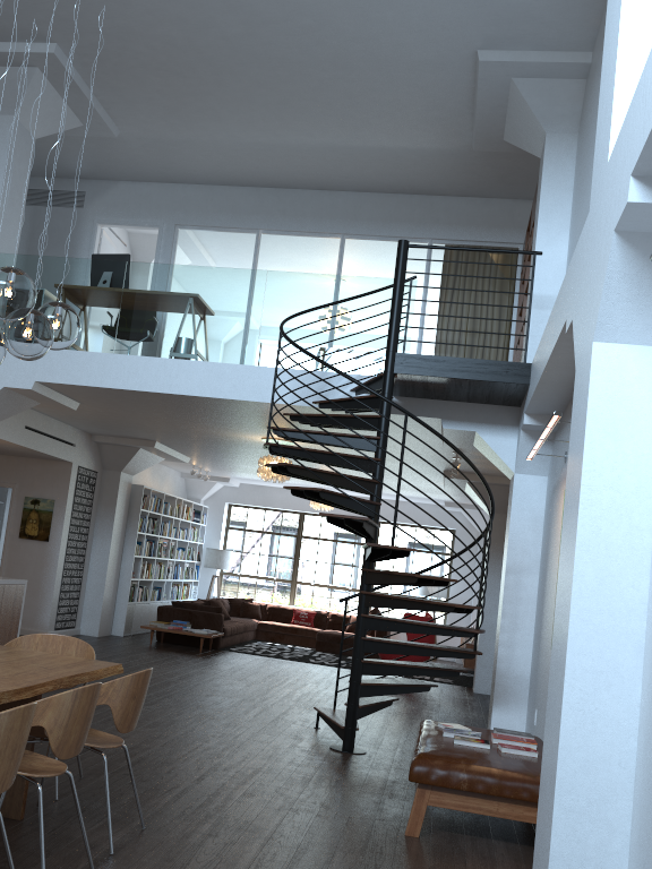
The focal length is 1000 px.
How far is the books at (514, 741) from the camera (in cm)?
664.4
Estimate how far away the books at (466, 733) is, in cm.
667.5
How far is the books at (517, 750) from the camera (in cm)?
632.1
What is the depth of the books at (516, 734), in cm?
694.9
